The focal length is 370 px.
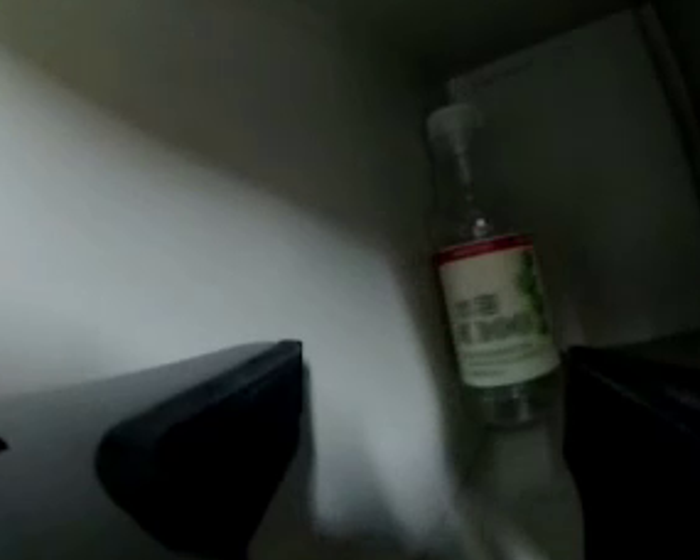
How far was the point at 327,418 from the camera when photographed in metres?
0.158

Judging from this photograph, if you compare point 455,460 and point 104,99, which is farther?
point 455,460

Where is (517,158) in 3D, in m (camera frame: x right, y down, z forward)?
(0.145, -0.101, 0.288)

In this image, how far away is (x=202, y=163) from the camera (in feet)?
0.407

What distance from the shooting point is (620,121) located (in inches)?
9.24

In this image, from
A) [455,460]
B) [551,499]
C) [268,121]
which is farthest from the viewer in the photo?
[455,460]

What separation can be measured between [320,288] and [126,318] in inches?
3.12

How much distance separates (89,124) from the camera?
0.310ft

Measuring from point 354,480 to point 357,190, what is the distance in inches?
5.38

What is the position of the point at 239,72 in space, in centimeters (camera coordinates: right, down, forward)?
(-4.9, -8.2, 13.6)

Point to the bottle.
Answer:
(492,322)

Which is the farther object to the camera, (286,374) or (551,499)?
(551,499)

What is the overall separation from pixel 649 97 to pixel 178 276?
0.340 metres

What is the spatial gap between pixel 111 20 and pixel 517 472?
0.285 m

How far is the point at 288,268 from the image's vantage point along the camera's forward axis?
0.497ft

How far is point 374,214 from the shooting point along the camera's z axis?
0.661ft

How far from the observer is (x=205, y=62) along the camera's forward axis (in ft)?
0.406

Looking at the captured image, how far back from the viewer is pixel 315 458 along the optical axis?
0.150m
